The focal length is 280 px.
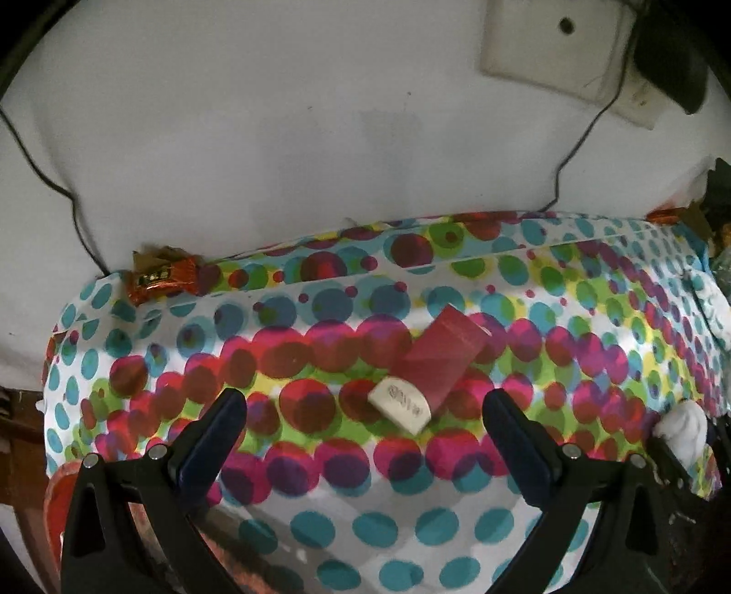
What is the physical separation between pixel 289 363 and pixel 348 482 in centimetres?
7.4

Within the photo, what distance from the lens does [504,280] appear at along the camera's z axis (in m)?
0.17

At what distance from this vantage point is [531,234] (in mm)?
188

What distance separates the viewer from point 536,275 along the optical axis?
176mm

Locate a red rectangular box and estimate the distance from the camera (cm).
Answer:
(440, 354), 12.8 cm

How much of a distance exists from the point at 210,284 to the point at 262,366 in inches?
3.18

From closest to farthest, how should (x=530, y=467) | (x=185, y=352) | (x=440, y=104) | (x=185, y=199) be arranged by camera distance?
(x=530, y=467), (x=440, y=104), (x=185, y=199), (x=185, y=352)

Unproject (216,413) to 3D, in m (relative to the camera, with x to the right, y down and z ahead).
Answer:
(-0.051, 0.036, 0.083)

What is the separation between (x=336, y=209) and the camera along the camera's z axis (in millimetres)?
180

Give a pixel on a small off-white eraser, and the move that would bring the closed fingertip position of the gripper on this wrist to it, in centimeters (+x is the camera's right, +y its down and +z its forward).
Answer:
(402,405), offset (1.7, 0.8, -1.1)

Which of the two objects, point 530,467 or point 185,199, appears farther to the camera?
point 185,199

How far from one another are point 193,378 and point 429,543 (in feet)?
0.57

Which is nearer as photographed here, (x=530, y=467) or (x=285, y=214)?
(x=530, y=467)

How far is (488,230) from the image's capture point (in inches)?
7.43

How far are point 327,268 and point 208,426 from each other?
129 millimetres

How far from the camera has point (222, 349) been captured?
163 mm

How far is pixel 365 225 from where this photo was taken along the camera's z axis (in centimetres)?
19.7

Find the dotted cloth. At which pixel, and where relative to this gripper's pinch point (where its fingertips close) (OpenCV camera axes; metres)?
(320, 329), offset (-0.026, -0.023, 0.037)

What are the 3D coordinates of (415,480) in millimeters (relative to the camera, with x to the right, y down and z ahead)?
(27, 91, 129)

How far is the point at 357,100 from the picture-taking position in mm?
110
